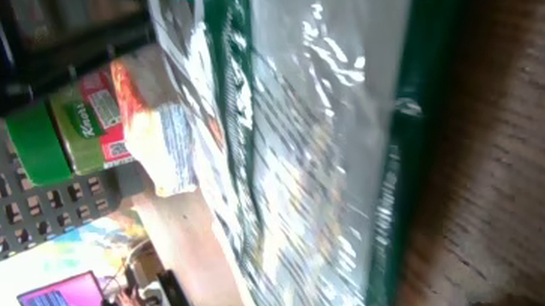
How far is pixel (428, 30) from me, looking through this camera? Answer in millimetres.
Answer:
73 millimetres
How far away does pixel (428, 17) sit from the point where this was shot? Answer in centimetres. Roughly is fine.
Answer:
7 centimetres
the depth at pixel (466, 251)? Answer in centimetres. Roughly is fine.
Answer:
8 centimetres
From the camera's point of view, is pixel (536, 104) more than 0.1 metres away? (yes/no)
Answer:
No
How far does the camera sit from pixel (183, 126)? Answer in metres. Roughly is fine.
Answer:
0.24 metres
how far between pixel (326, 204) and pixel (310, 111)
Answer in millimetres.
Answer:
24 millimetres
